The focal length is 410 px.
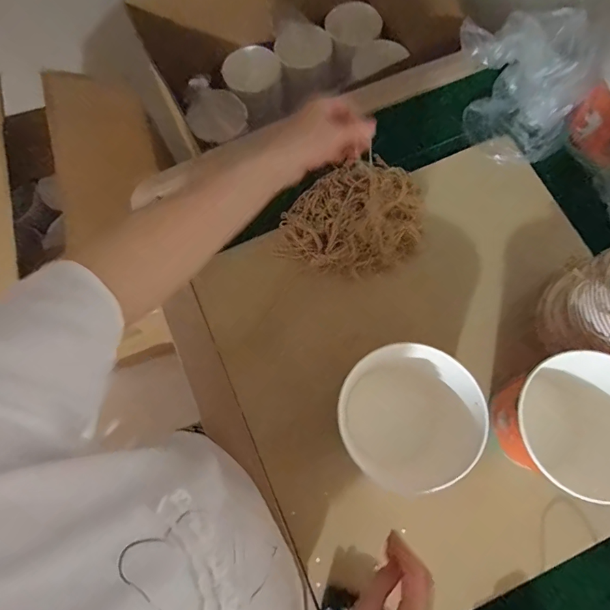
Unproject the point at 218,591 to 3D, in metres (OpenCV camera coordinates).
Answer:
(-0.055, 0.181, 0.257)

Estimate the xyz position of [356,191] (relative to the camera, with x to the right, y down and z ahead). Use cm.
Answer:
(7.8, -17.2, 61.6)

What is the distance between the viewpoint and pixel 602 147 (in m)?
0.636

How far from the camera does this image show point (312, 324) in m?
0.643

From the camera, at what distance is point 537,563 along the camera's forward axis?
532mm

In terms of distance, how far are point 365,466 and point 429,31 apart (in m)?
1.201

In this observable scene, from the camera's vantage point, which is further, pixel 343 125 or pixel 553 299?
pixel 553 299

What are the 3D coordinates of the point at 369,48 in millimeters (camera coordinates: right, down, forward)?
(192, -765, 1209)

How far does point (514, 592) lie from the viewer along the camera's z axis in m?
0.524

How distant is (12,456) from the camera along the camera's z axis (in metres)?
0.200

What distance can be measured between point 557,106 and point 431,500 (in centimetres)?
63.3

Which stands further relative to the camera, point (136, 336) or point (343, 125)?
point (136, 336)

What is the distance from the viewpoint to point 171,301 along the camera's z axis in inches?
23.94

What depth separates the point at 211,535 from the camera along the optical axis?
0.928 feet

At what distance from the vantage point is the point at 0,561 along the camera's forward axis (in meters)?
0.169

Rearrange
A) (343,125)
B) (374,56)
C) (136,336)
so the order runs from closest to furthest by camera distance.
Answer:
(343,125), (136,336), (374,56)

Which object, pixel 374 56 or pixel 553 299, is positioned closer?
pixel 553 299

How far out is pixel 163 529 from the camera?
246 mm

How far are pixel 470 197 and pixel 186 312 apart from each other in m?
0.493

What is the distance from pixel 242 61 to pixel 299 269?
81.2cm

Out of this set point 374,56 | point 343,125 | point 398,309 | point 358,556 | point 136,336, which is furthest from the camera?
point 374,56

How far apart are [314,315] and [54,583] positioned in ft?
1.610
